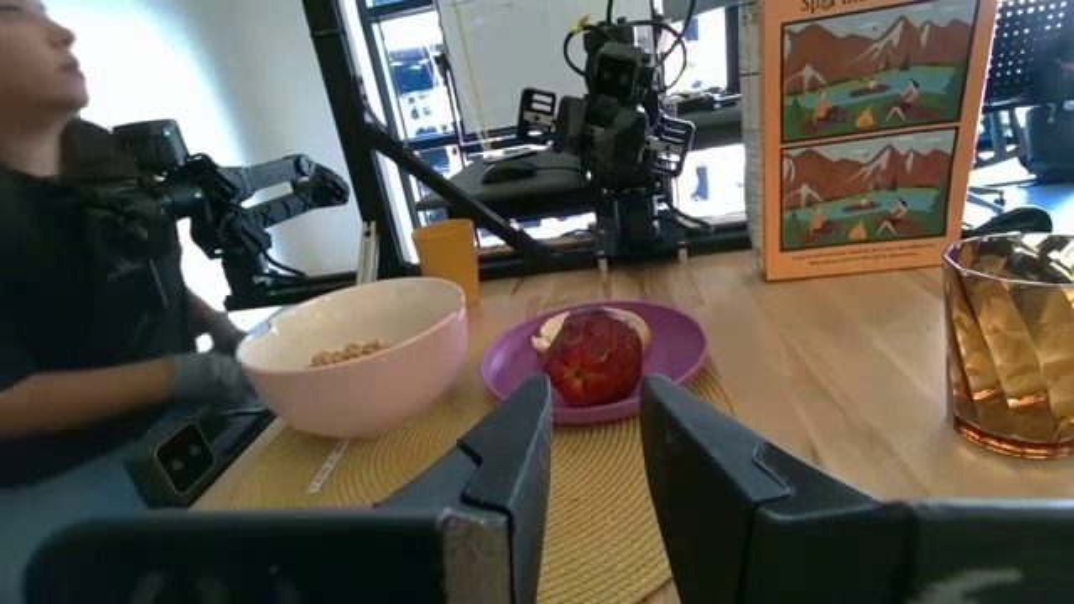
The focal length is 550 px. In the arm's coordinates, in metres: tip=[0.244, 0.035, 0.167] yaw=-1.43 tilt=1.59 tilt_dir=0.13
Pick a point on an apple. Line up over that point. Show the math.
Apple: pixel (594, 353)
Where the gripper would land: below the picture
Gap right in the picture ≈ 0.005 m
Gap up in the picture ≈ 0.250 m
Picture right, in the arm's axes = (cos(yaw), sin(yaw)) = (cos(-1.43), sin(-1.43)) = (0.140, -0.990)
Picture up, in the arm's axes = (-sin(yaw), cos(yaw)) = (0.990, 0.140)
Move = gap right × picture right + gap up × picture up = 0.005 × (0.140, -0.990) + 0.250 × (0.990, 0.140) = (0.248, 0.030) m
New position = tip + move = (0.244, 0.035) + (0.248, 0.030) = (0.492, 0.065) m
Distance to move = √(0.248² + 0.030²) = 0.250 m
Lined up before the move (within 0.02 m)? 0.250 ≥ 0.02, so no
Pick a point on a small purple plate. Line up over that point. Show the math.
Small purple plate: pixel (677, 346)
Where the gripper would land: below the picture
Gap right in the picture ≈ 0.077 m
Gap up in the picture ≈ 0.328 m
Picture right, in the arm's axes = (cos(yaw), sin(yaw)) = (cos(-1.43), sin(-1.43)) = (0.140, -0.990)
Picture up, in the arm's axes = (-sin(yaw), cos(yaw)) = (0.990, 0.140)
Move = gap right × picture right + gap up × picture up = 0.077 × (0.140, -0.990) + 0.328 × (0.990, 0.140) = (0.336, -0.030) m
New position = tip + move = (0.244, 0.035) + (0.336, -0.030) = (0.580, 0.005) m
Distance to move = √(0.336² + (-0.030)²) = 0.337 m
Lined up before the move (within 0.02 m)? 0.337 ≥ 0.02, so no
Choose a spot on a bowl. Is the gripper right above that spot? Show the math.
Bowl: pixel (348, 400)
Where the gripper would land: below the picture
Gap right in the picture ≈ -0.168 m
Gap up in the picture ≈ 0.234 m
Picture right, in the arm's axes = (cos(yaw), sin(yaw)) = (cos(-1.43), sin(-1.43)) = (0.140, -0.990)
Picture up, in the arm's axes = (-sin(yaw), cos(yaw)) = (0.990, 0.140)
Move = gap right × picture right + gap up × picture up = -0.168 × (0.140, -0.990) + 0.234 × (0.990, 0.140) = (0.208, 0.199) m
New position = tip + move = (0.244, 0.035) + (0.208, 0.199) = (0.452, 0.234) m
Distance to move = √(0.208² + 0.199²) = 0.288 m
Lined up (within 0.02 m)? 0.288 ≥ 0.02, so no
